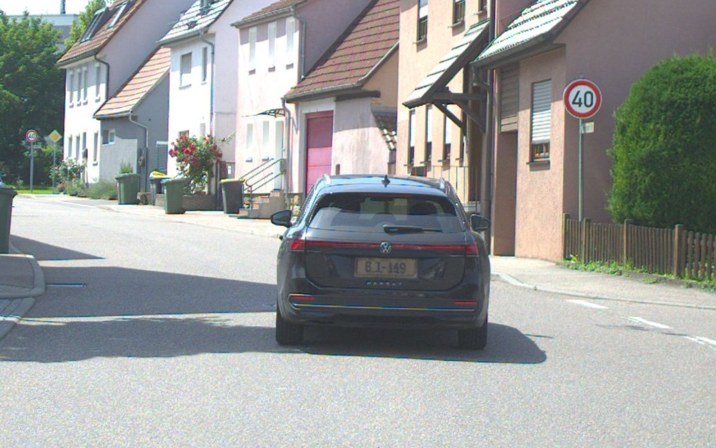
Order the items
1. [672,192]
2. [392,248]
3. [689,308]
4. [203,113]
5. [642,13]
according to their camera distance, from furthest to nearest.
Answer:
[203,113] > [642,13] > [672,192] > [689,308] > [392,248]

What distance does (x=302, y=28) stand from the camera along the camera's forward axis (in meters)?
63.6

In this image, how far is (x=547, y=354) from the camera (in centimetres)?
1894

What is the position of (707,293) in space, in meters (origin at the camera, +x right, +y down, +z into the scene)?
(4.46, 0.88, 28.71)

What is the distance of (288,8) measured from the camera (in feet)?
218

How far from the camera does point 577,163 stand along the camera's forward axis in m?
35.0

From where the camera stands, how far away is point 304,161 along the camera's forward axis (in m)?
62.6

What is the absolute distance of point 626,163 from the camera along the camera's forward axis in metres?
34.7

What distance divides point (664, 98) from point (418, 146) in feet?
61.2

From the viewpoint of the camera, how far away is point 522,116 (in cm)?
3946

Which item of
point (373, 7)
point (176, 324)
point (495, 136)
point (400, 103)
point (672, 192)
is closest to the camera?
point (176, 324)

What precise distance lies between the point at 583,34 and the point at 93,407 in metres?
21.0

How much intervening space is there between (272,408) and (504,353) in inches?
174

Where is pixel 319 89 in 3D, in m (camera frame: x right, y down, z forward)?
(-1.05, -3.65, 60.75)

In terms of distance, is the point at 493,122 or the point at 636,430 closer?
the point at 636,430

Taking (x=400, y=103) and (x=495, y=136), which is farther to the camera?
(x=400, y=103)

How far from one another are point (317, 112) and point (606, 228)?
95.0 feet

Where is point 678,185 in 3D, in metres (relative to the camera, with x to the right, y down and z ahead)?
(4.62, -0.56, 32.44)

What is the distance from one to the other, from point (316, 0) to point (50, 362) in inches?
1794

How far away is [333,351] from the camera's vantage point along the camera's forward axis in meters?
18.7

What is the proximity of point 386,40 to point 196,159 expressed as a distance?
63.3 ft

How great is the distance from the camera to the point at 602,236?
110ft

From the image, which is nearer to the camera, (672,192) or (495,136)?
(672,192)
